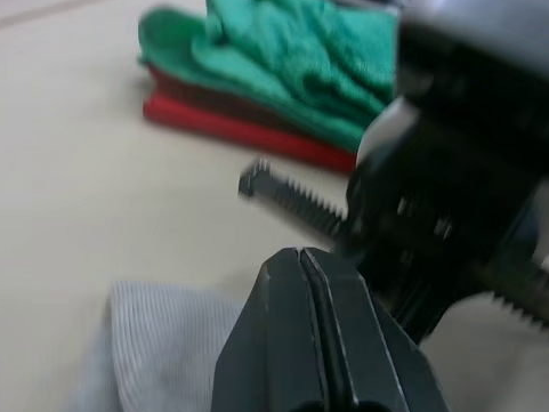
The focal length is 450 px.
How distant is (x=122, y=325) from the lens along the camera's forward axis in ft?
0.403

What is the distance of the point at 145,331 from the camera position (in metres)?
0.124

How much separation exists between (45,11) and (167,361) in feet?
1.044

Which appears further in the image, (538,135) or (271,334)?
(538,135)

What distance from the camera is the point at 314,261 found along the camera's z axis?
0.079 meters

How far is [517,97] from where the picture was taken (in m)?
0.086

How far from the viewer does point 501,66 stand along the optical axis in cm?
8.1

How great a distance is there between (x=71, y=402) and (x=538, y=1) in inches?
5.07

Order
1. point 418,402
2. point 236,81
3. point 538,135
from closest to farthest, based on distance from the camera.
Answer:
point 418,402 < point 538,135 < point 236,81

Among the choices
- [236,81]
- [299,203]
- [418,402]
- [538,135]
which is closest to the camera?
[418,402]

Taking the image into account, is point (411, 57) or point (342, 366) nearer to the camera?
point (342, 366)

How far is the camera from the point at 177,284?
0.151 meters

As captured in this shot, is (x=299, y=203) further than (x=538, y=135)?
Yes

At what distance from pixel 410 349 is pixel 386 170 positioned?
2.40 inches

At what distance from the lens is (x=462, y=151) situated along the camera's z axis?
0.108 metres

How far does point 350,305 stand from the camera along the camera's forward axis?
68 mm

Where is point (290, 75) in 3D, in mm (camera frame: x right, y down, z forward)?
(9, -74, 259)

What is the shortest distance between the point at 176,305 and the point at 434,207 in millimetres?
81

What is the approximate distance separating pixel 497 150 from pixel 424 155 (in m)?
0.016

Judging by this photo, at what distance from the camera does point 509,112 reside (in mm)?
91

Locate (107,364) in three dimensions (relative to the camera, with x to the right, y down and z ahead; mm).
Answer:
(-45, 43, 117)

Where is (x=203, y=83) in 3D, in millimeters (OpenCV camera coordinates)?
(-39, -67, 248)
